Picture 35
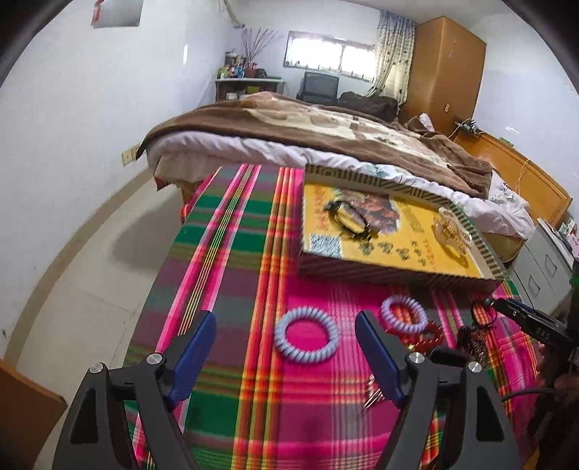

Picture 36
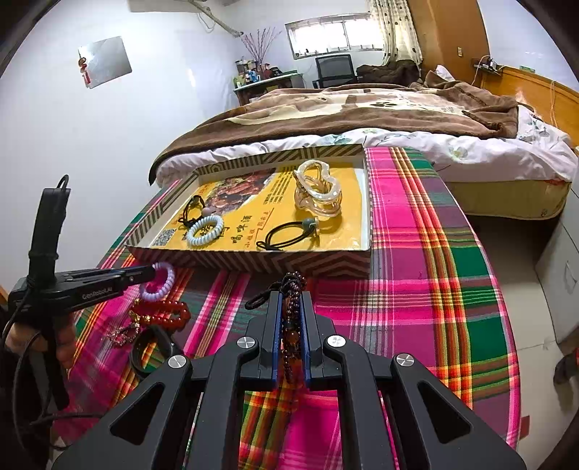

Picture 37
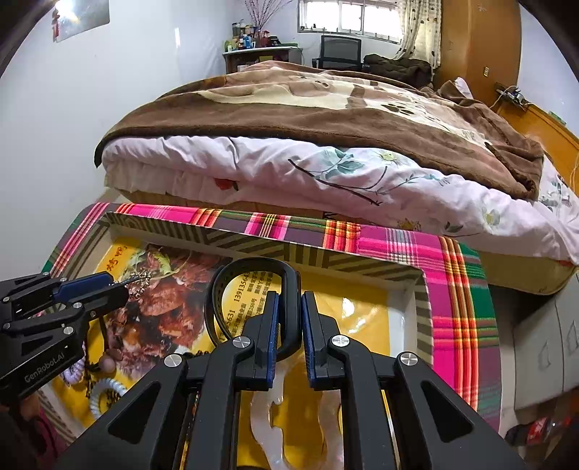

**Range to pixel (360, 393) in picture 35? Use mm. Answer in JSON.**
{"result_mm": 147}

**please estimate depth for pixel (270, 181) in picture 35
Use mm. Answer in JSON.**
{"result_mm": 376}

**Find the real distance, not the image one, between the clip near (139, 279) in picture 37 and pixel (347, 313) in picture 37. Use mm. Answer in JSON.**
{"result_mm": 188}

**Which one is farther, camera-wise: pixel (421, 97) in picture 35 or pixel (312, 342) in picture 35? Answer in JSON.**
{"result": "pixel (421, 97) in picture 35"}

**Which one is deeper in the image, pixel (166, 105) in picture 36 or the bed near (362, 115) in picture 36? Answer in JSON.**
{"result": "pixel (166, 105) in picture 36"}

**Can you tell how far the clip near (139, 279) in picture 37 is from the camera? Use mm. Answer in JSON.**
{"result_mm": 176}

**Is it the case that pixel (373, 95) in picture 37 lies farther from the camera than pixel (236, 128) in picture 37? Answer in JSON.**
{"result": true}

